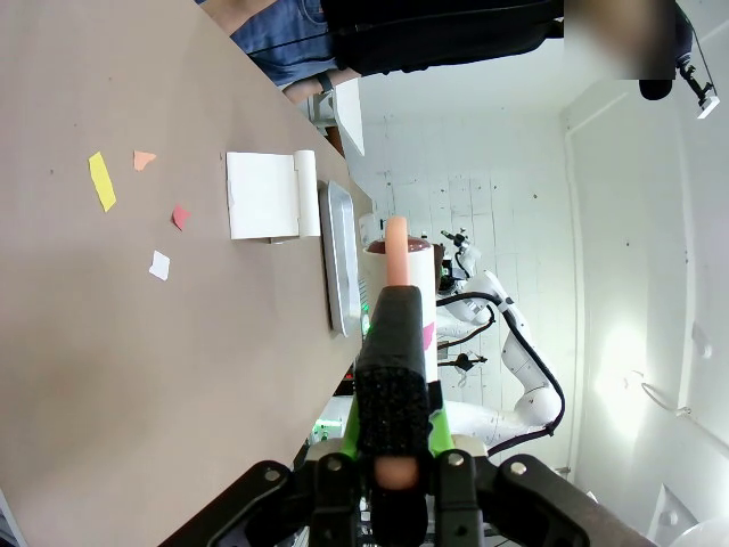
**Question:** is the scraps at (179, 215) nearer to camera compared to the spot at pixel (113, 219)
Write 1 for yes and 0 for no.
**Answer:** 0

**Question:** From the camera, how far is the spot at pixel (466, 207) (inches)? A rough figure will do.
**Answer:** 152 in

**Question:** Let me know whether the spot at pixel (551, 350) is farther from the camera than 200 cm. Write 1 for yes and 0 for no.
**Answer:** 1

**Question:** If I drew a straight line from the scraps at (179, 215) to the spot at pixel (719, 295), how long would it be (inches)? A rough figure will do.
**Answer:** 93 in

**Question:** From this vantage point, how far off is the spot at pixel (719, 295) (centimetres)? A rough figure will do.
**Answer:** 158 cm

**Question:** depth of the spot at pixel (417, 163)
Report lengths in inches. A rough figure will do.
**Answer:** 155 in

